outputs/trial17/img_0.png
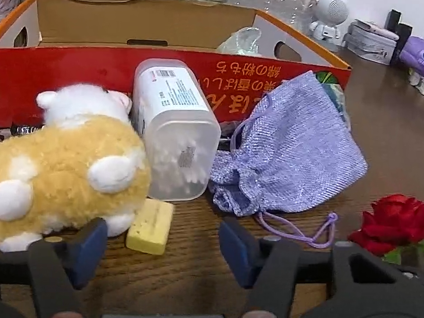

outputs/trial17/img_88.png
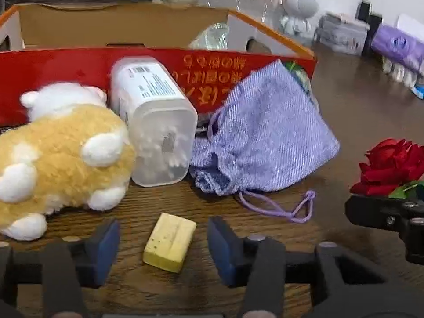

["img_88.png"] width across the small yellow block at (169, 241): 2 centimetres
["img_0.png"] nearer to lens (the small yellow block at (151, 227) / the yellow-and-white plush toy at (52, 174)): The yellow-and-white plush toy
